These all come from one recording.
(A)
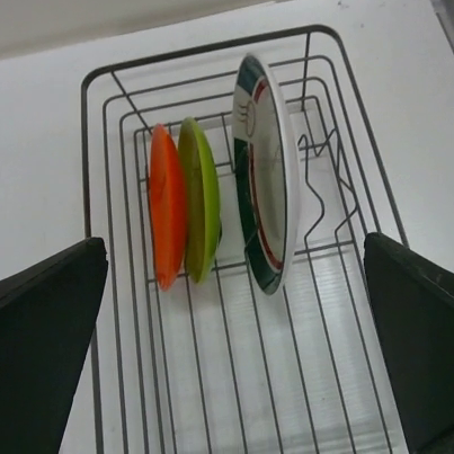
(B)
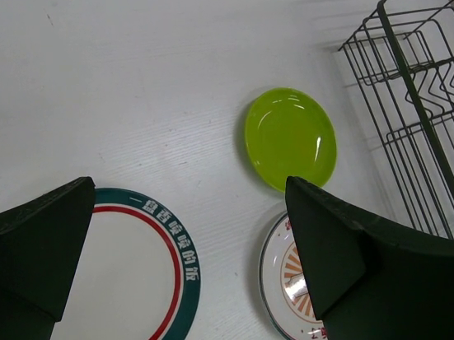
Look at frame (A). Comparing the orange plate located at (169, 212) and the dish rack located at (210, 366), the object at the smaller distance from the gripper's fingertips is the orange plate.
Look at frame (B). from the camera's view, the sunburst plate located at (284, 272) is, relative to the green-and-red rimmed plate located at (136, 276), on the right.
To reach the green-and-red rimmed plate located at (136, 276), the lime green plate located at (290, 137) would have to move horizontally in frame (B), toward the left.
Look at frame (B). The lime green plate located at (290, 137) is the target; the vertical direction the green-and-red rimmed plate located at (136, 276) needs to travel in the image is up.
